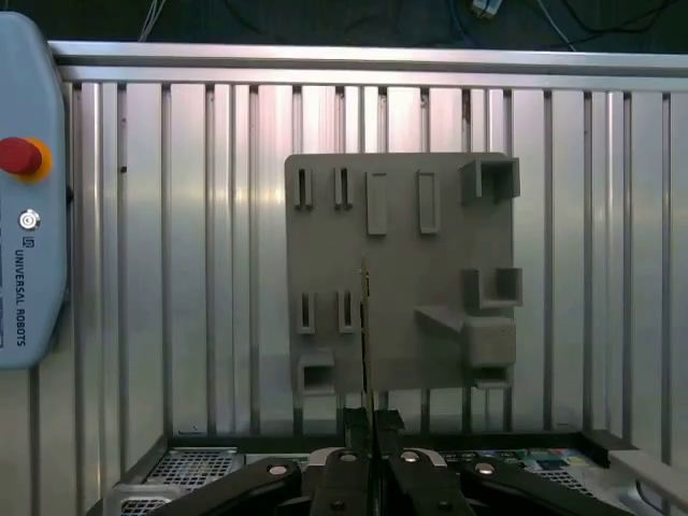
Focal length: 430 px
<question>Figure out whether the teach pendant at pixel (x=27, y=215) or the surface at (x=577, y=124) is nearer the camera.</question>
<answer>the teach pendant at pixel (x=27, y=215)</answer>
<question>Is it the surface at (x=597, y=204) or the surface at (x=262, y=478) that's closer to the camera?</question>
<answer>the surface at (x=262, y=478)</answer>
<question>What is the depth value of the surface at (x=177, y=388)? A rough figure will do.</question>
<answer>15 inches</answer>
